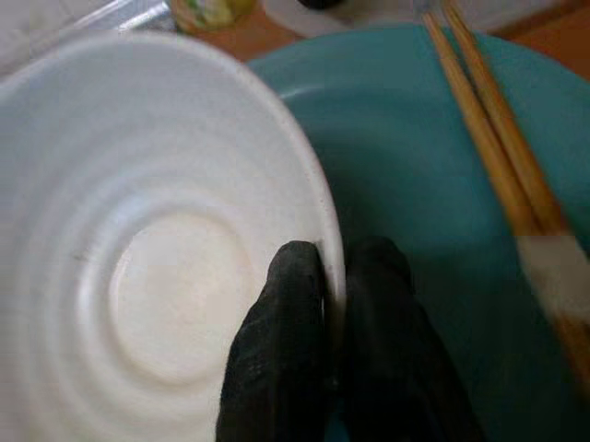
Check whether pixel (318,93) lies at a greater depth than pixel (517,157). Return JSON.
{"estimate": true}
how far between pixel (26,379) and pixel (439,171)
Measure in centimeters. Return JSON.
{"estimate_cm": 16.8}
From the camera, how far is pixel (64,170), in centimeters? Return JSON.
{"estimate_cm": 14.4}
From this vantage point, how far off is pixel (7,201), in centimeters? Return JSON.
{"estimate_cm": 14.0}
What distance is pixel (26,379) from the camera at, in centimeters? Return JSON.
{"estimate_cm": 13.4}
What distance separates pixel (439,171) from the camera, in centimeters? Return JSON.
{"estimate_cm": 13.4}
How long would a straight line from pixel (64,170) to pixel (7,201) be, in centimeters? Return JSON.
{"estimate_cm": 2.3}
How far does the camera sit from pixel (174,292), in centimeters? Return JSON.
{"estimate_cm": 13.5}
